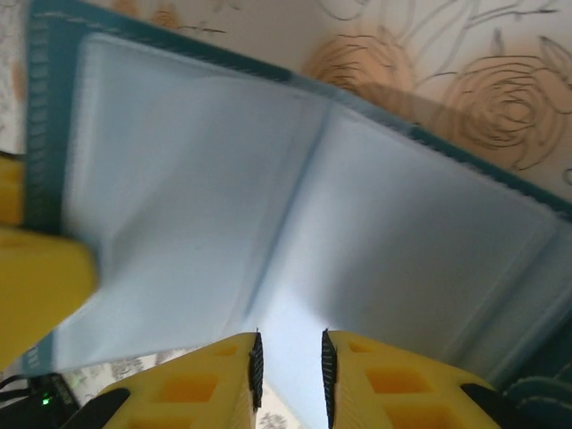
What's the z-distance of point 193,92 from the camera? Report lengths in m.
Around 0.080 meters.

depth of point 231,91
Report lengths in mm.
85 millimeters.

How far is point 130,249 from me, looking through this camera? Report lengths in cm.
The depth is 9.3 centimeters.

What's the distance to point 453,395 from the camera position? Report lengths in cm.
Estimated at 5.9 centimeters.

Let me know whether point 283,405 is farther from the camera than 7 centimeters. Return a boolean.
True

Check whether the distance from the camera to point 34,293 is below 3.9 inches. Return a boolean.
True

